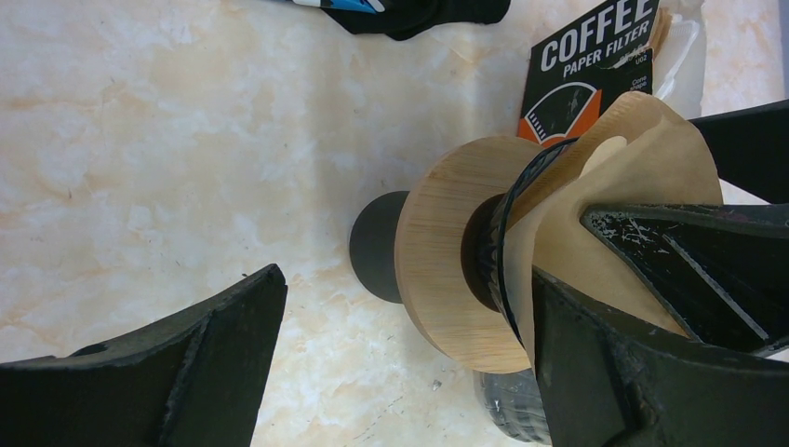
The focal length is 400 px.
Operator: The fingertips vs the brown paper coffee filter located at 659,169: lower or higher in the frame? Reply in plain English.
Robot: In the frame, the fingertips appear lower than the brown paper coffee filter located at 659,169.
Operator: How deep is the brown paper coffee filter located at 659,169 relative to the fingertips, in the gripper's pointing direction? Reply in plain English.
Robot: Ignoring sideways offset, the brown paper coffee filter located at 659,169 is ahead of the fingertips along the approach axis by 0.032 metres.
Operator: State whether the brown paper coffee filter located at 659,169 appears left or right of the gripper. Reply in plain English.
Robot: With the gripper as reference, the brown paper coffee filter located at 659,169 sits to the right.
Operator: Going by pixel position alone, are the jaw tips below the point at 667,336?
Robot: No.
